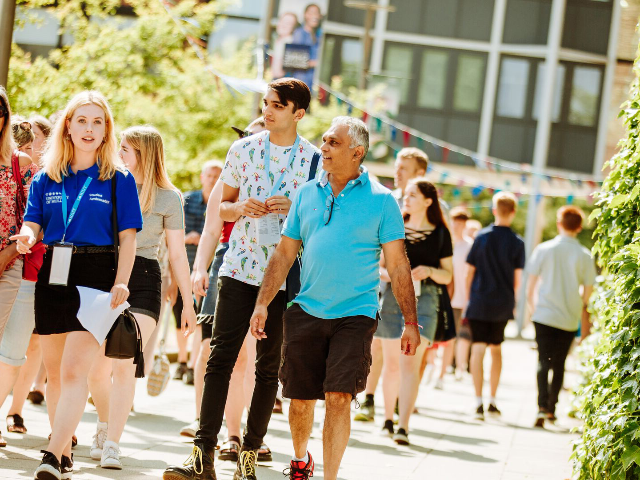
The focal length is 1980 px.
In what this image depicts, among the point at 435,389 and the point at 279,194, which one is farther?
the point at 435,389

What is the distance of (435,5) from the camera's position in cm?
7203

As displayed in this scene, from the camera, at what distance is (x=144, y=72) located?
34.7 m

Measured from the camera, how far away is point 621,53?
7289 cm

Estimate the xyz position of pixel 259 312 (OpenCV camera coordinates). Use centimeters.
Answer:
(-32, 38, 1038)

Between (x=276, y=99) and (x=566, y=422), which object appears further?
(x=566, y=422)

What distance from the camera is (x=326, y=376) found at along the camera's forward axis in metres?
10.1

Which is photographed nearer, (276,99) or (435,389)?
(276,99)

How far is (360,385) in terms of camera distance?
1003cm

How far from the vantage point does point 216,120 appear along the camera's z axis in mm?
39362

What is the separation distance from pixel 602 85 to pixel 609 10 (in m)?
2.69

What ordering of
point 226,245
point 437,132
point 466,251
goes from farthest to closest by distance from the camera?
point 437,132 > point 466,251 > point 226,245

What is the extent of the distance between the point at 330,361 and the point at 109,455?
77.2 inches

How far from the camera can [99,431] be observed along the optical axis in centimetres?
1220

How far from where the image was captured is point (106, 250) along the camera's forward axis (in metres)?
10.1

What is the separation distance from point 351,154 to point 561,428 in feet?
33.3

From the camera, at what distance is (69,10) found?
1211 inches

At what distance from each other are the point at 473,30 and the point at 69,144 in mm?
62322

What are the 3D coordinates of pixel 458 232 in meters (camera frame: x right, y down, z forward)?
(1.77, -0.09, 25.45)

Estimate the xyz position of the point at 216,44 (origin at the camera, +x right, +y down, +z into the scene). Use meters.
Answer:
(-2.97, -5.61, 56.82)

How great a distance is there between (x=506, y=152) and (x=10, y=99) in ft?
165

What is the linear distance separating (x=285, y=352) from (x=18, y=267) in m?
1.75

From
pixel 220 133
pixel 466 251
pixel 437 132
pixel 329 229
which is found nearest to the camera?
pixel 329 229
